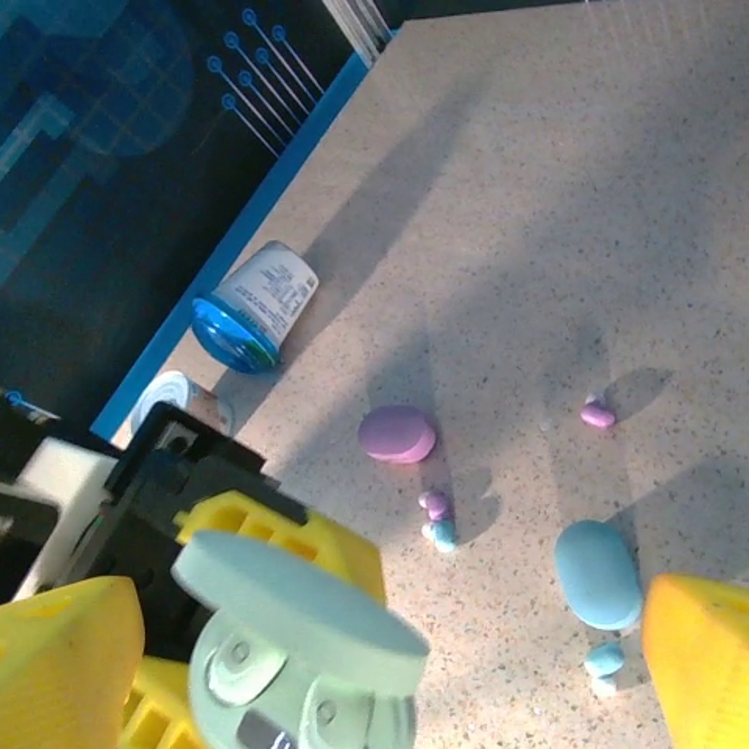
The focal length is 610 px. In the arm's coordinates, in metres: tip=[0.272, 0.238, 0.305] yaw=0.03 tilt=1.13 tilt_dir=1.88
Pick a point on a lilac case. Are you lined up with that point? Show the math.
Lilac case: at (395, 436)
Spot straight below the gripper: (684, 733)
Error right in the image ≈ -0.145 m
Error up in the image ≈ 0.195 m
Image right, in the arm's axes = (cos(yaw), sin(yaw)) = (cos(0.03), sin(0.03)) = (1.000, 0.030)
Image up, in the arm's axes = (-sin(yaw), cos(yaw)) = (-0.030, 1.000)
Move = error right * image right + error up * image up = -0.145 * (1.000, 0.030) + 0.195 * (-0.030, 1.000) = (-0.151, 0.191) m
New position = tip + move = (0.272, 0.238) + (-0.151, 0.191) = (0.121, 0.429) m
Distance to move = sqrt((-0.151)^2 + 0.191^2) = 0.243 m
Lined up (within 0.02 m)? 0.243 >= 0.02, so no
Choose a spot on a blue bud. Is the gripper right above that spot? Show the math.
Blue bud: at (601, 663)
Spot straight below the gripper: (684, 733)
Error right in the image ≈ -0.031 m
Error up in the image ≈ 0.032 m
Image right, in the arm's axes = (cos(yaw), sin(yaw)) = (cos(0.03), sin(0.03)) = (1.000, 0.030)
Image up, in the arm's axes = (-sin(yaw), cos(yaw)) = (-0.030, 1.000)
Move = error right * image right + error up * image up = -0.031 * (1.000, 0.030) + 0.032 * (-0.030, 1.000) = (-0.032, 0.031) m
New position = tip + move = (0.272, 0.238) + (-0.032, 0.031) = (0.240, 0.269) m
Distance to move = sqrt((-0.032)^2 + 0.031^2) = 0.045 m
Lined up (within 0.02 m)? 0.045 >= 0.02, so no
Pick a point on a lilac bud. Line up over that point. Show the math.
Lilac bud: at (596, 412)
Spot straight below the gripper: (684, 733)
Error right in the image ≈ -0.004 m
Error up in the image ≈ 0.178 m
Image right, in the arm's axes = (cos(yaw), sin(yaw)) = (cos(0.03), sin(0.03)) = (1.000, 0.030)
Image up, in the arm's axes = (-sin(yaw), cos(yaw)) = (-0.030, 1.000)
Move = error right * image right + error up * image up = -0.004 * (1.000, 0.030) + 0.178 * (-0.030, 1.000) = (-0.009, 0.178) m
New position = tip + move = (0.272, 0.238) + (-0.009, 0.178) = (0.263, 0.416) m
Distance to move = sqrt((-0.009)^2 + 0.178^2) = 0.178 m
Lined up before the move (within 0.02 m)? 0.178 >= 0.02, so no
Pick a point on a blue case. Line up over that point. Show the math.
Blue case: at (598, 573)
Spot straight below the gripper: (684, 733)
Error right in the image ≈ -0.021 m
Error up in the image ≈ 0.076 m
Image right, in the arm's axes = (cos(yaw), sin(yaw)) = (cos(0.03), sin(0.03)) = (1.000, 0.030)
Image up, in the arm's axes = (-sin(yaw), cos(yaw)) = (-0.030, 1.000)
Move = error right * image right + error up * image up = -0.021 * (1.000, 0.030) + 0.076 * (-0.030, 1.000) = (-0.023, 0.075) m
New position = tip + move = (0.272, 0.238) + (-0.023, 0.075) = (0.249, 0.313) m
Distance to move = sqrt((-0.023)^2 + 0.075^2) = 0.078 m
Lined up before the move (within 0.02 m)? 0.078 >= 0.02, so no
